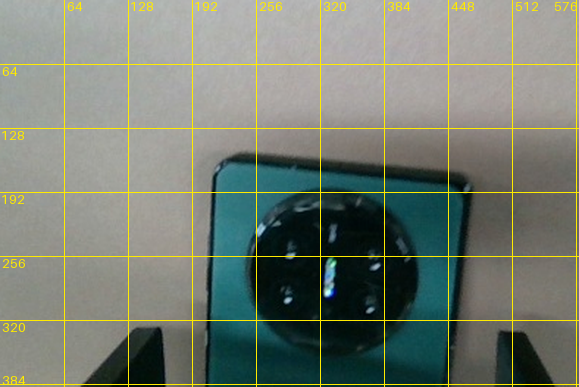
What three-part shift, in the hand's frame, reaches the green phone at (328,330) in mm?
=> 1 mm to the left, 10 mm up, 11 mm back
